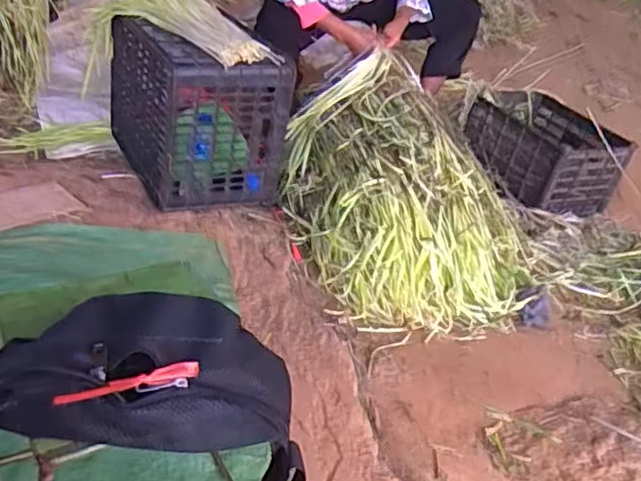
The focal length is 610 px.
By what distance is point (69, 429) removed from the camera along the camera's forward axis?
46.6cm

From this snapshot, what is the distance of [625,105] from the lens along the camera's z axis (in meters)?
2.543

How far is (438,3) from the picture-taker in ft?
5.867

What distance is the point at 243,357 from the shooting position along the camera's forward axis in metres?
0.559

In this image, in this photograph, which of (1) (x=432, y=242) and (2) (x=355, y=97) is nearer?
(1) (x=432, y=242)

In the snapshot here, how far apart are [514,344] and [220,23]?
0.892 meters

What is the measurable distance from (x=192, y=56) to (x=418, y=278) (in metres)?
0.635

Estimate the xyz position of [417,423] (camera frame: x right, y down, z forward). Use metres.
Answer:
(0.160, 0.305, 1.030)

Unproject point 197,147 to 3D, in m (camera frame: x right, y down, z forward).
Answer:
(-0.257, -0.194, 1.257)

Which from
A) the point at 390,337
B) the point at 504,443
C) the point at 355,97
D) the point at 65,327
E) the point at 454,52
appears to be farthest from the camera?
the point at 454,52

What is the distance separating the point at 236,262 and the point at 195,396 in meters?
0.751

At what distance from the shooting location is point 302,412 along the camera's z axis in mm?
957

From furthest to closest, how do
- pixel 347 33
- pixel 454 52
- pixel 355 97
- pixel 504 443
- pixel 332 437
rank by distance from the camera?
pixel 454 52 > pixel 347 33 > pixel 355 97 > pixel 504 443 > pixel 332 437

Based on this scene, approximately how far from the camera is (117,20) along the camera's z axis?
4.396ft

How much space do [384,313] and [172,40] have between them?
0.724m

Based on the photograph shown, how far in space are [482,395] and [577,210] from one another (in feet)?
2.617

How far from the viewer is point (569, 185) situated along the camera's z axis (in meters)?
1.633

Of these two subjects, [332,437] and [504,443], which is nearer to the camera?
[332,437]

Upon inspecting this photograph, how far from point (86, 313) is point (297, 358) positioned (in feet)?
1.851

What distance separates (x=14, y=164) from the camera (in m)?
1.380

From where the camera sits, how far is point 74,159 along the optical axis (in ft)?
4.780

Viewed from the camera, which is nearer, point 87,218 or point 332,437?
point 332,437

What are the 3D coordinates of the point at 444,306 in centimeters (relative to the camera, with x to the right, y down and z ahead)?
(24.7, 13.2, 124.6)
